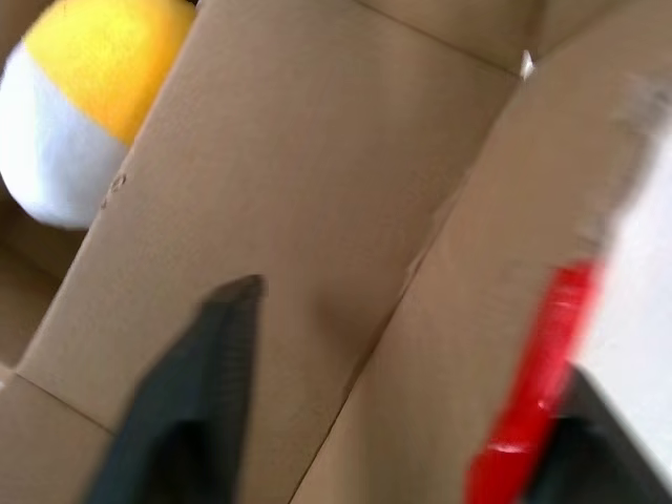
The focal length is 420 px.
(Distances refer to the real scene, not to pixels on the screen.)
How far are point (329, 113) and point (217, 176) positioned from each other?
40 mm

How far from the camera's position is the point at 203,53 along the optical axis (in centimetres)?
13.0

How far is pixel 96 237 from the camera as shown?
12.9 centimetres

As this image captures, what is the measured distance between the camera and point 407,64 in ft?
0.427

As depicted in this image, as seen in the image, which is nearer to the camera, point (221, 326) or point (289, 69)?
point (221, 326)

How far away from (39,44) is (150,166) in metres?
0.056

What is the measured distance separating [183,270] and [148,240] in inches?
0.56

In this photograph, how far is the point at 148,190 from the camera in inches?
5.07

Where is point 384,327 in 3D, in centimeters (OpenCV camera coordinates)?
(1.7, 2.4, 12.5)

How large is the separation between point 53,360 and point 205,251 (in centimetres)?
5.8

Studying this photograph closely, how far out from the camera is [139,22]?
0.136 m

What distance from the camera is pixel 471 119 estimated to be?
0.130 meters

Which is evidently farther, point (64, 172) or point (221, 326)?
point (64, 172)

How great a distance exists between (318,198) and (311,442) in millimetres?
73

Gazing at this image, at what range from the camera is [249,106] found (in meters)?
0.130

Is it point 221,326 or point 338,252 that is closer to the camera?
point 221,326

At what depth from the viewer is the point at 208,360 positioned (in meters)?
0.066

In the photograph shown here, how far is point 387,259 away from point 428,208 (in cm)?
2.1

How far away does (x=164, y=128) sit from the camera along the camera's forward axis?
130 millimetres

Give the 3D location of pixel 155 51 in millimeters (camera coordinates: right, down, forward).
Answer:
(-59, -67, 140)

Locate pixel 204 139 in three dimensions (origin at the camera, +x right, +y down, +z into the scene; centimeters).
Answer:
(-3.9, -3.4, 12.9)
